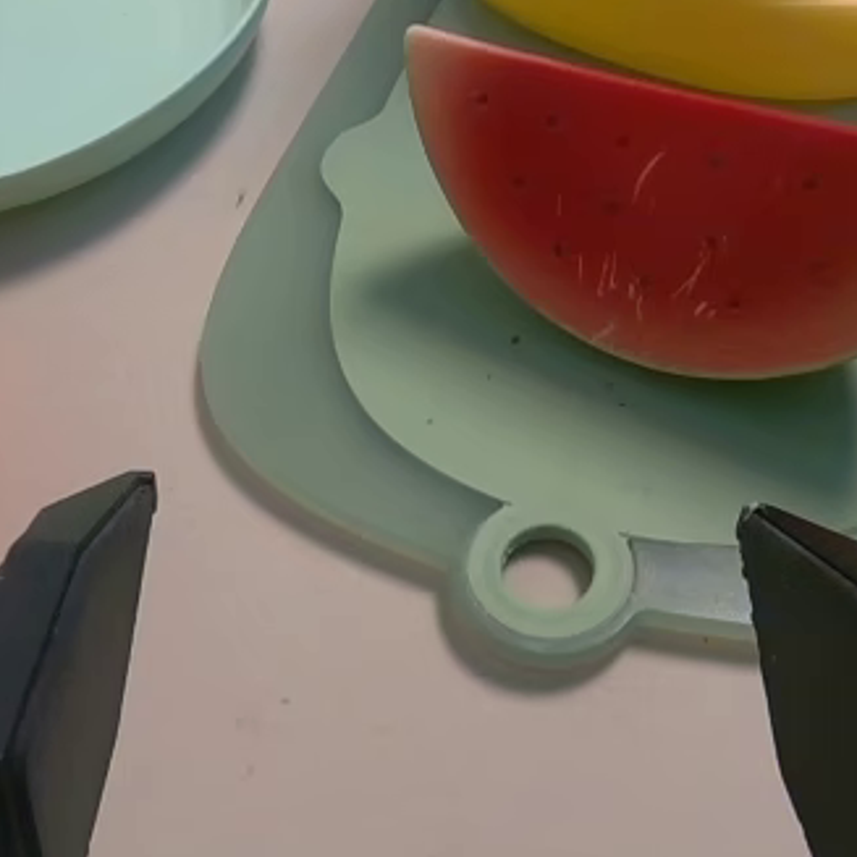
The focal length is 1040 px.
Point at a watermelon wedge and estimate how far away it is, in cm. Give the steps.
Pixel: (695, 231)
Endpoints: (675, 370), (736, 102)
Span in pixels = √((736 - 675)² + (370 - 102)²) = 275 px
True span ≈ 5.2 cm
Distance = focal length · true span / span in pixels = 1040 · 5.2 / 275 = 19.7 cm
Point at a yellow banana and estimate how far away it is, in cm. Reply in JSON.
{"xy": [638, 1], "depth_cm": 27.1}
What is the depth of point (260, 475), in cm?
23.4
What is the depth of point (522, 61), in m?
0.19
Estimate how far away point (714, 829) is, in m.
0.18
